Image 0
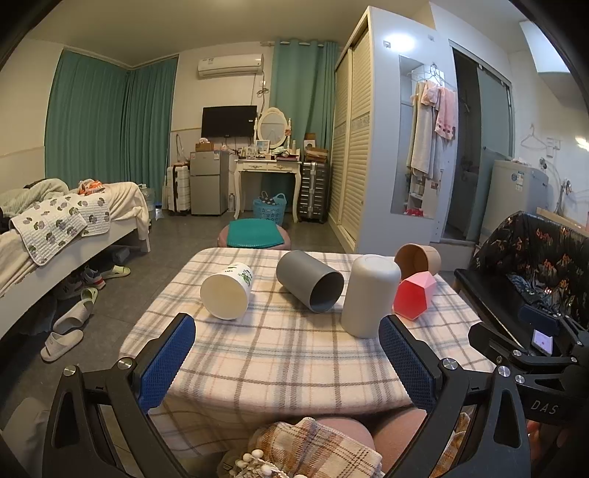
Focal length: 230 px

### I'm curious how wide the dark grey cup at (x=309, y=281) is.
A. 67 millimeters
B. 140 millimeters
A.

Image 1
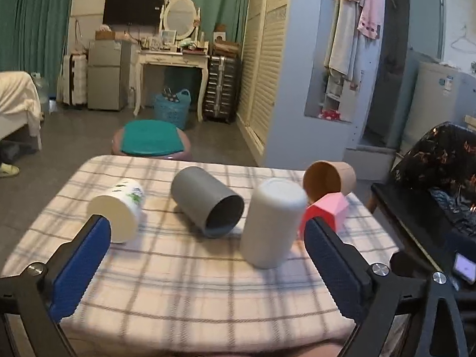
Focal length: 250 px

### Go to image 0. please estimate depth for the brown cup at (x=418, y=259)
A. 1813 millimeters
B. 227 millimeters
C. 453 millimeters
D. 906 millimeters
C.

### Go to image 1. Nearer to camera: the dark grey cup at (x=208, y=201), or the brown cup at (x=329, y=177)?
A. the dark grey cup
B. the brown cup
A.

